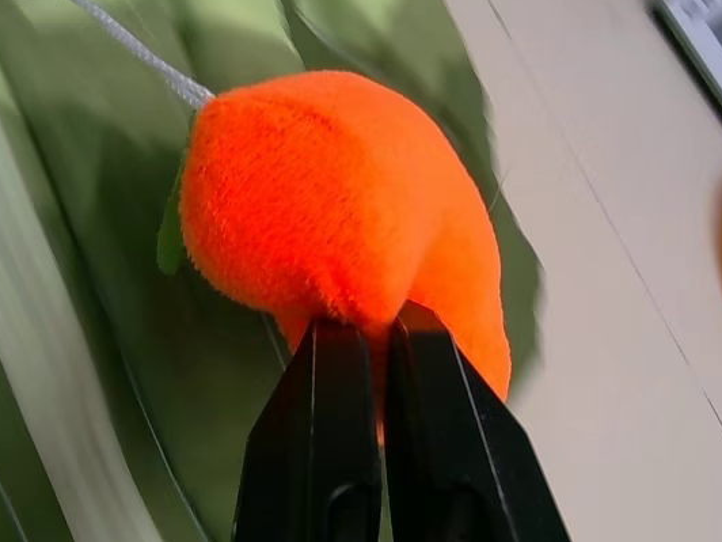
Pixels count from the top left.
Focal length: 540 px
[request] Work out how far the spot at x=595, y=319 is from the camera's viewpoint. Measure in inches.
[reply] 9.5 inches
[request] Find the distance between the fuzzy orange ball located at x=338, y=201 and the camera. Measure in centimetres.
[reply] 8.3 centimetres
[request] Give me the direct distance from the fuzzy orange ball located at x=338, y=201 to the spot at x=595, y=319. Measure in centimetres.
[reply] 19.4 centimetres
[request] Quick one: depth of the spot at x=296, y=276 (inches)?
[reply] 3.3 inches
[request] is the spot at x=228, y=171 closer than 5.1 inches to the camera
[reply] yes
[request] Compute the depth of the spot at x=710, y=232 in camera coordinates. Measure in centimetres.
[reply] 33.9 centimetres
